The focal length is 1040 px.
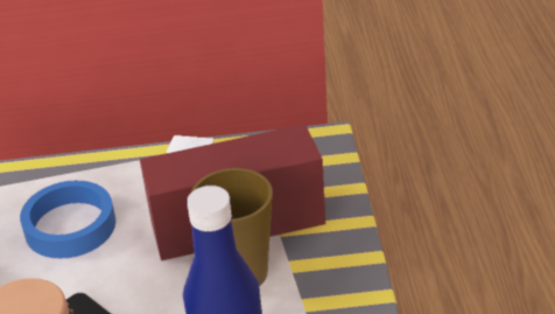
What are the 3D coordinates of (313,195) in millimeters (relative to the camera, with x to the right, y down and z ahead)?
(35, 38, 1030)

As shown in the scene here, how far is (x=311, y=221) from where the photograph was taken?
1.050m

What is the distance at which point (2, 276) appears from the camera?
1.029 metres

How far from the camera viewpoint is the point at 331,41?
8.257ft

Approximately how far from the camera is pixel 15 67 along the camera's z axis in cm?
147.7

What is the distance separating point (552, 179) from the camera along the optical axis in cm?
206.4

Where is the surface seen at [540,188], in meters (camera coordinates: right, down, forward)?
(0.509, 0.061, 2.044)

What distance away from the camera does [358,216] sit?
1.066m

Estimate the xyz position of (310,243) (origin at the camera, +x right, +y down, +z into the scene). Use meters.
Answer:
(0.033, 0.086, 1.039)

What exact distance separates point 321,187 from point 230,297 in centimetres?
27.6

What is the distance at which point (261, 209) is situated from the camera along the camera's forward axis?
0.929m

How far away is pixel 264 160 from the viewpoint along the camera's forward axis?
1.007 meters

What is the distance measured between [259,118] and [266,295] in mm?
620

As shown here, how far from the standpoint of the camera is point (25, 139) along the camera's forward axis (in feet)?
5.103

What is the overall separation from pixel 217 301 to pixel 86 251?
1.024ft
